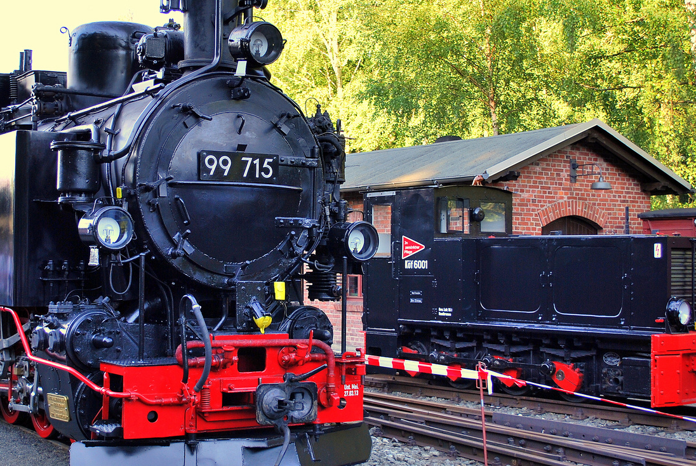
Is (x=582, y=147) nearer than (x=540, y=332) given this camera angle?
No

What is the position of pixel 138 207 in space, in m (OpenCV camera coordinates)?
(-1.34, -0.16, 5.52)

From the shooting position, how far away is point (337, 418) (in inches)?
229

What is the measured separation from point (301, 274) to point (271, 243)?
0.49 m

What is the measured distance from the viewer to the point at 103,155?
5.84m

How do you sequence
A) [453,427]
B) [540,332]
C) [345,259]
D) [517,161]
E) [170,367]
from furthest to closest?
[517,161] → [540,332] → [453,427] → [345,259] → [170,367]

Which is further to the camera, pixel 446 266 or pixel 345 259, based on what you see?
pixel 446 266

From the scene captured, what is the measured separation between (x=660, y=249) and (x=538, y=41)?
1066 cm

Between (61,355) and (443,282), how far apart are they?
19.5 feet

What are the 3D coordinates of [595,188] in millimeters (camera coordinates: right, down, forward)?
(3687, -661, 13303)

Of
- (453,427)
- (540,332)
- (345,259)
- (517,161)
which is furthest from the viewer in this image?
(517,161)

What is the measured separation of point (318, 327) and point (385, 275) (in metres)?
5.31

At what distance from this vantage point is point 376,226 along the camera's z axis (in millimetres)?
12288

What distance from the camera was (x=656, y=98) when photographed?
19.9 meters

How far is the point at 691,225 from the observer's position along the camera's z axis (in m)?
14.2

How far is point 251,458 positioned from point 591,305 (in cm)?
517

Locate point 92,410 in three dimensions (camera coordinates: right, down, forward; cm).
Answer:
(-161, 112, 543)

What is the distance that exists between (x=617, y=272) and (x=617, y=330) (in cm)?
59

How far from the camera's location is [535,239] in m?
9.80

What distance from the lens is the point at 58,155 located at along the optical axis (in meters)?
5.60

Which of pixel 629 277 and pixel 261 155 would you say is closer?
pixel 261 155

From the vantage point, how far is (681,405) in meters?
9.09

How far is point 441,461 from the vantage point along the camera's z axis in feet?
22.3
